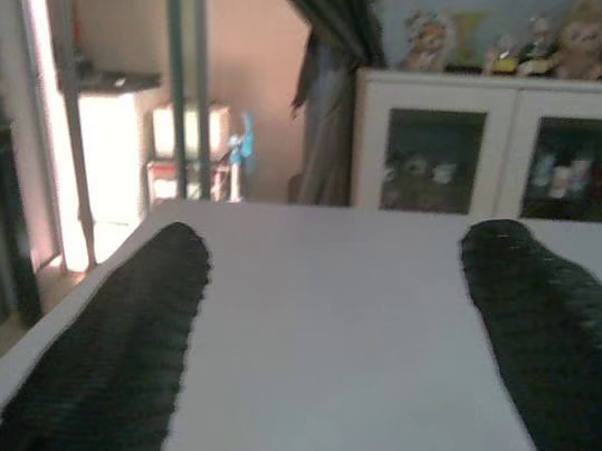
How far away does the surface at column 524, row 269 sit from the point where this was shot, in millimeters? Approximately 81 millimetres.
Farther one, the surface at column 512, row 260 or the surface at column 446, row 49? The surface at column 446, row 49.
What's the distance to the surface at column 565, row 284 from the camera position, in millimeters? Approximately 72 millimetres.
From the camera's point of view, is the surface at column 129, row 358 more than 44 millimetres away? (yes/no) Yes.
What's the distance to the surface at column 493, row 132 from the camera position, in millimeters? Approximately 1042 millimetres.
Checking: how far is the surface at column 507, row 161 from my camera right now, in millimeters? Approximately 1067 millimetres.
